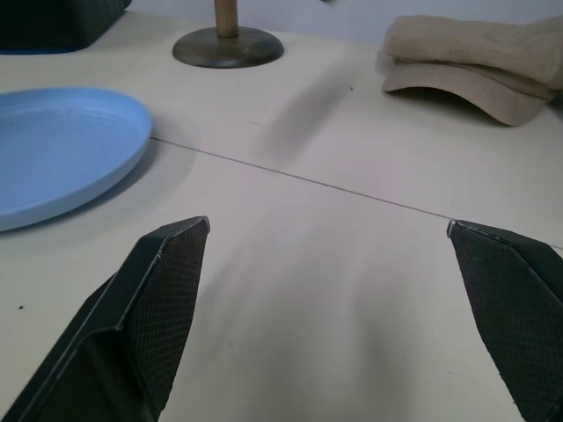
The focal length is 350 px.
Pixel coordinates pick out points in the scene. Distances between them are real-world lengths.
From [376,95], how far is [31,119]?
36.0 cm

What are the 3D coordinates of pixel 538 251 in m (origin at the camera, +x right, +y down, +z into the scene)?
(0.055, 0.008, 0.071)

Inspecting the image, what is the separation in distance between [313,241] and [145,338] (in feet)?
0.537

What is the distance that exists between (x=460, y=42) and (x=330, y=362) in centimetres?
35.5

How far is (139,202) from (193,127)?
0.398ft

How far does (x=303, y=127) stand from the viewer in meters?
0.344

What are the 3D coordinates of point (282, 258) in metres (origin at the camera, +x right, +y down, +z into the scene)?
(0.003, 0.029, 0.207)

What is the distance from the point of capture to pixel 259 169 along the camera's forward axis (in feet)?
0.932

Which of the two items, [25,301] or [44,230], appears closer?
[25,301]

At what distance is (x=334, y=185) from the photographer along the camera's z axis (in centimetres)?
26.9

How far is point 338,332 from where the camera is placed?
17.0 centimetres

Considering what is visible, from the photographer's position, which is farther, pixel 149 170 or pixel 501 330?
pixel 149 170

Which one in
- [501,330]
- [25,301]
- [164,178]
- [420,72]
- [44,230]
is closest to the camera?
[501,330]

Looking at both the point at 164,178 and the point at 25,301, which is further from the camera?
the point at 164,178

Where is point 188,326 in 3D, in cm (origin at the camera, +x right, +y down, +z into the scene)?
(-2.2, 2.9, 8.6)

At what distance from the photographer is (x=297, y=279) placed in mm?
195

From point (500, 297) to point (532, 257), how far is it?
0.041 ft

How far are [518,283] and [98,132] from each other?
31.9 centimetres

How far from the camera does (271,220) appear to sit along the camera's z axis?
0.770ft

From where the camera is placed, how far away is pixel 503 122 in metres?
0.369

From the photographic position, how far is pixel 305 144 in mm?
319

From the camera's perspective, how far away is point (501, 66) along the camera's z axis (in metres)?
0.340

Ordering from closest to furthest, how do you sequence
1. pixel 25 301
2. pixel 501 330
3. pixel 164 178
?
pixel 501 330 → pixel 25 301 → pixel 164 178
